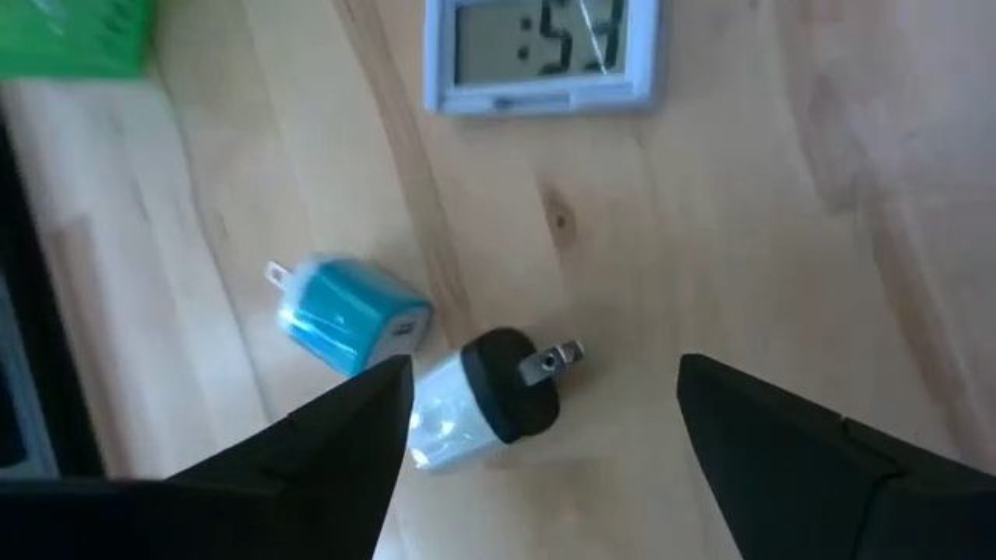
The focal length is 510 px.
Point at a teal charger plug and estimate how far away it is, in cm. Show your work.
Position in the image: (354, 316)
Opposite edges: (314, 353), (367, 265)
Apparent size = sqrt((367 - 314)^2 + (353 - 265)^2) = 103 px
Real size: about 3.0 cm
Distance from the camera = focal length * real size / apparent size = 510 * 3.0 / 103 = 14.9 cm
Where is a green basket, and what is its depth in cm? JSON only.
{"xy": [67, 38], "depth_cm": 18.3}
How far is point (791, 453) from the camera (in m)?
0.071
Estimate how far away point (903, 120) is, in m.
0.104
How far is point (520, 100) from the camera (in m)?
0.127
